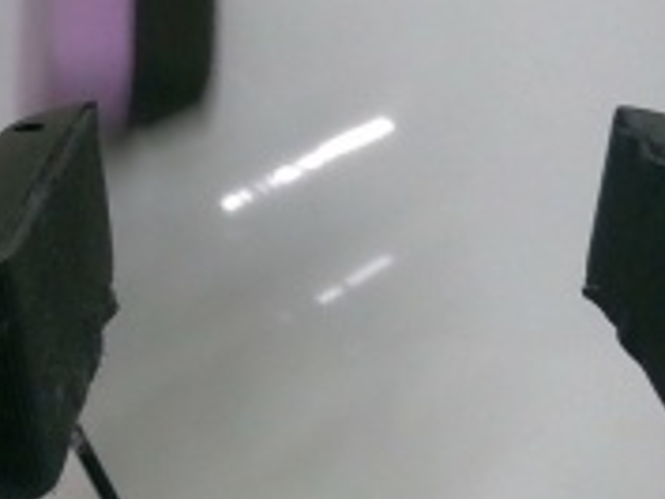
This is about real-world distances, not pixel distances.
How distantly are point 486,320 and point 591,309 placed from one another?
36 millimetres

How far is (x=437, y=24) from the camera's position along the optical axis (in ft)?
0.694

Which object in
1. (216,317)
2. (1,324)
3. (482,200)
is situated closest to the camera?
(1,324)

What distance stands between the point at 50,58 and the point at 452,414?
131mm

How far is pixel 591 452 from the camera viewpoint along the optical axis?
9.17 inches

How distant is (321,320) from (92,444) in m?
0.060

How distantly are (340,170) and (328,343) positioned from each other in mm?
42

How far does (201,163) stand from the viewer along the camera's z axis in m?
0.185

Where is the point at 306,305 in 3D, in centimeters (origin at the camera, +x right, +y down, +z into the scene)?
(-0.7, 1.4, 19.8)

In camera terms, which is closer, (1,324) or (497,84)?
(1,324)

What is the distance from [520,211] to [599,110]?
0.133 ft

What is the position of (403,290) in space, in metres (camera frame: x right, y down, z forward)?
(0.018, 0.010, 0.209)

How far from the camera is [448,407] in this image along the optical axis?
214 millimetres

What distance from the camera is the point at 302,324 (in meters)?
0.197

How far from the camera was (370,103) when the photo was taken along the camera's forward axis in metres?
0.203

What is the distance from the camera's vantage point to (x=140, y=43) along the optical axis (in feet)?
0.580

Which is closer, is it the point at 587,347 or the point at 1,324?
the point at 1,324

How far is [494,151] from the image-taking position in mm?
220

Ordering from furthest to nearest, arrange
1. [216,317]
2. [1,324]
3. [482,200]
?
[482,200], [216,317], [1,324]

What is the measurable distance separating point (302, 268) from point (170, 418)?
0.047 meters

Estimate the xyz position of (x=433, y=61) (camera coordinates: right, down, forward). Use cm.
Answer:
(2.6, -4.9, 21.1)

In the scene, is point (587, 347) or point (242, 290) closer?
point (242, 290)

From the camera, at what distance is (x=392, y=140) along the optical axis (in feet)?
0.678
